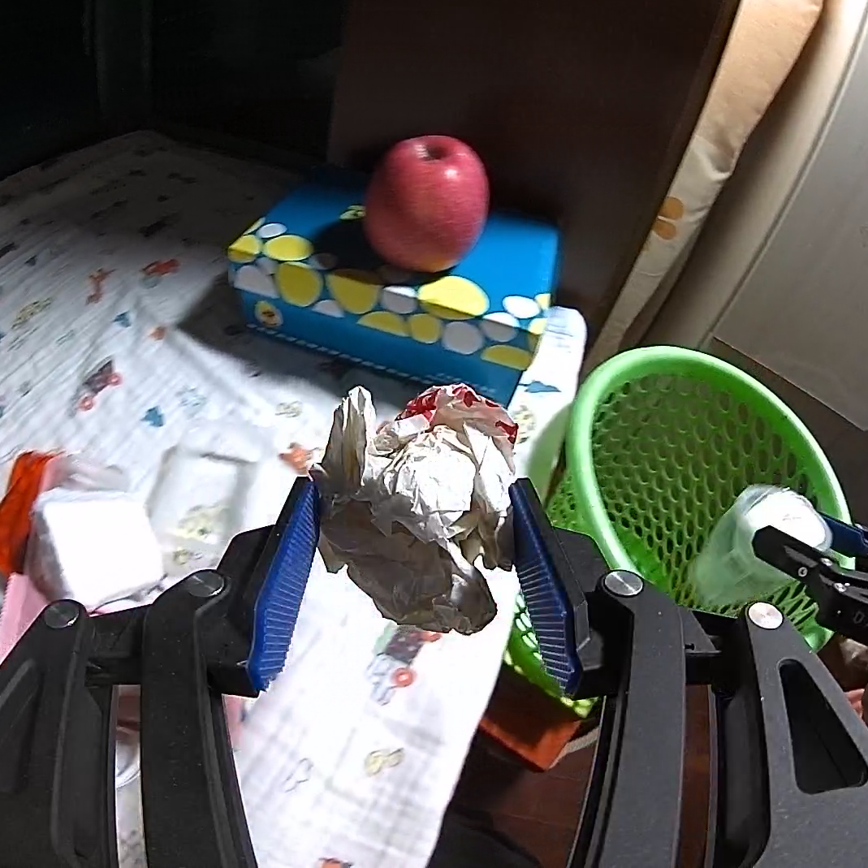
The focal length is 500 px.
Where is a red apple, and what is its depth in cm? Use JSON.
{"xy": [426, 203], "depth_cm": 28.6}
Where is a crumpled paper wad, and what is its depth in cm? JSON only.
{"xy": [419, 510], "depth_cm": 10.6}
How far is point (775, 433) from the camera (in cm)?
35.7
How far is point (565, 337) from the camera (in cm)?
42.4
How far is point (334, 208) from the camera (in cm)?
38.1
